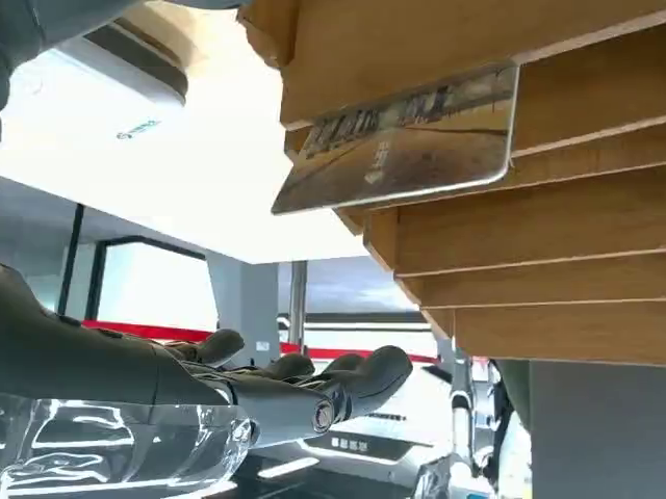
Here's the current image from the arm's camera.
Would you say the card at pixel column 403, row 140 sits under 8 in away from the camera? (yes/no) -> Yes.
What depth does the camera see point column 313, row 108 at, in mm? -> Maybe 126 mm.
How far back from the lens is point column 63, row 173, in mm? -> Maybe 367 mm.
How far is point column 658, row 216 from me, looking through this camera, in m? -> About 0.139 m.
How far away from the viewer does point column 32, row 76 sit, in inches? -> 7.6 in or so.
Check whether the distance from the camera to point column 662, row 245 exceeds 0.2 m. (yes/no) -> No.
